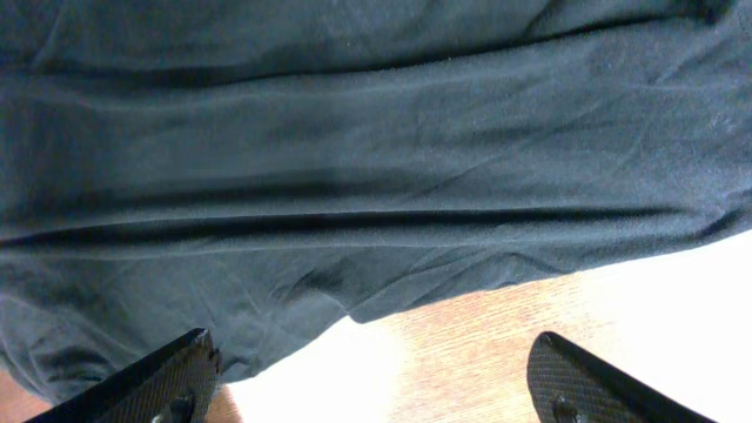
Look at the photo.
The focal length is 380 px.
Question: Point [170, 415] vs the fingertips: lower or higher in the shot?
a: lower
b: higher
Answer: a

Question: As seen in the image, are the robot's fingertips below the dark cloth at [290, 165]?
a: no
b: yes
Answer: b

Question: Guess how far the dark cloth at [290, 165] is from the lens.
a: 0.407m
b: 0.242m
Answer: b

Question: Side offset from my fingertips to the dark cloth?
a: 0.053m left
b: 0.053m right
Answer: a

